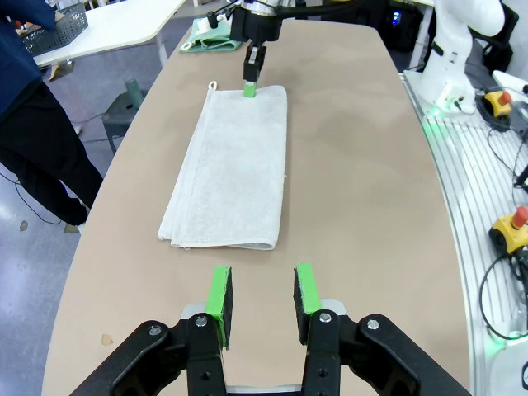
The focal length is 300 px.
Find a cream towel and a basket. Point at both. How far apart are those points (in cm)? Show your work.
Cream towel: at (235, 157), depth: about 50.3 cm
Basket: at (62, 20), depth: about 88.6 cm
Difference across the image: about 106.7 cm
Depth difference = 88.6 - 50.3 = 38.3 cm
Total distance = sqrt(difference across the image^2 + depth difference^2) = sqrt(106.7^2 + 38.3^2) = 113.4 cm
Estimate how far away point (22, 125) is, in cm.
70.8
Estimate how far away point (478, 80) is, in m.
1.039
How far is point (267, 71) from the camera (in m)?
0.652
